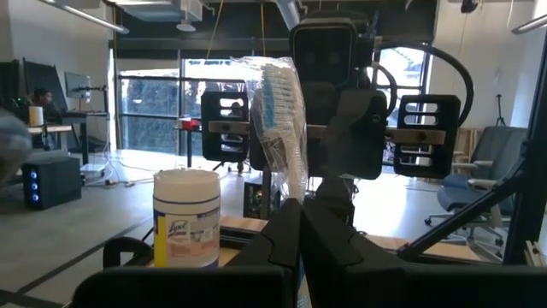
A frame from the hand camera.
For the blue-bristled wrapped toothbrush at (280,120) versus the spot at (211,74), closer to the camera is the blue-bristled wrapped toothbrush at (280,120).
